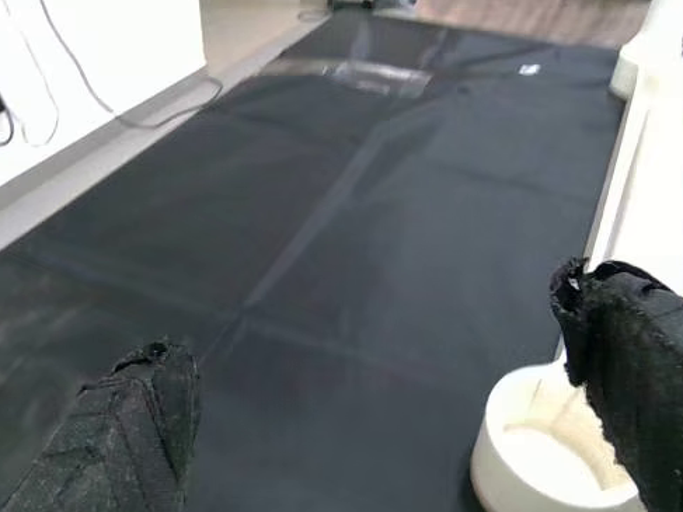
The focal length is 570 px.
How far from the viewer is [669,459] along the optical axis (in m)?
0.074

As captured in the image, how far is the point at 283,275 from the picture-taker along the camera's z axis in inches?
14.20

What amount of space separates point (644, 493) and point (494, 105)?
57.8cm

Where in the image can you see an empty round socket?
[549, 466]

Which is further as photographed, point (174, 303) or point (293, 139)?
point (293, 139)

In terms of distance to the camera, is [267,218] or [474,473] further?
[267,218]

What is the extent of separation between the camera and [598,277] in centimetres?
9.5

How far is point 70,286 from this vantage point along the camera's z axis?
1.087ft

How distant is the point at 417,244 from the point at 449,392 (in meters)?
0.134

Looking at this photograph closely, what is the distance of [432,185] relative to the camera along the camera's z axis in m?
0.468

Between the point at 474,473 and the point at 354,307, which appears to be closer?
the point at 474,473

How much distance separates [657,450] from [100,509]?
7.0cm

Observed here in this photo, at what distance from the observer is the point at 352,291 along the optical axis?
0.354m

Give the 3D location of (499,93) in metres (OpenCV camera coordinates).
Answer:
(0.173, -0.178, 0.642)

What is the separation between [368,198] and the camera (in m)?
0.445

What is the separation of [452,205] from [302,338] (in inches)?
7.41

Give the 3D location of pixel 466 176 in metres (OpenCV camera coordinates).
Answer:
(0.103, -0.066, 0.485)

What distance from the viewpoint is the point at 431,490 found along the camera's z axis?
0.241 meters
